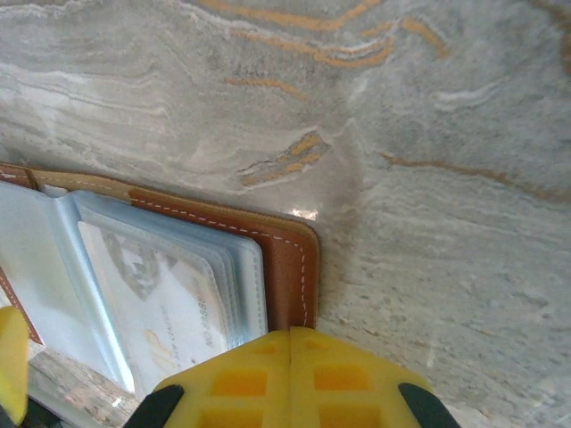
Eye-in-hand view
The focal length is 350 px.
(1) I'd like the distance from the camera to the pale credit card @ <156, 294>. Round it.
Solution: about 0.10 m
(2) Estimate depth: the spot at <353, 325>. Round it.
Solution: about 0.09 m
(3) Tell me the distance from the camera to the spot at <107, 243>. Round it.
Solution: about 0.10 m
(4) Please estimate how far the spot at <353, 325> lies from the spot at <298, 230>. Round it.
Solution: about 0.03 m
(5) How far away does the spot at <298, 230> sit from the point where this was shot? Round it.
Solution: about 0.08 m
